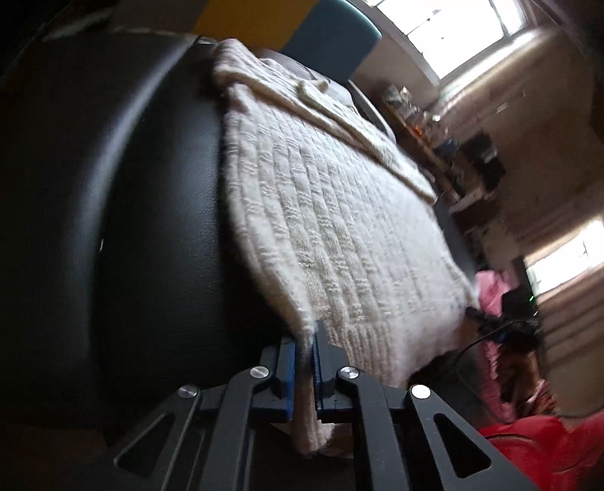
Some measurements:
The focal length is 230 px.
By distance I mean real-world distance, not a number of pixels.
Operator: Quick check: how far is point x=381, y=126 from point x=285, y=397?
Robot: 94.2 cm
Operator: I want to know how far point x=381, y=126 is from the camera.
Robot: 74.9 cm
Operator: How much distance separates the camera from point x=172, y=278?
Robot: 11.3 cm
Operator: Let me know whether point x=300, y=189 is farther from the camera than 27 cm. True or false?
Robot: false
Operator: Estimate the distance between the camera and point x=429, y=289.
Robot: 25.9 cm
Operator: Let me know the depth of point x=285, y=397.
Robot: 7.1 cm
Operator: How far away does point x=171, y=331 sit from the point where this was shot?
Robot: 10.2 cm
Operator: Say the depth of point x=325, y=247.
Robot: 17.7 cm
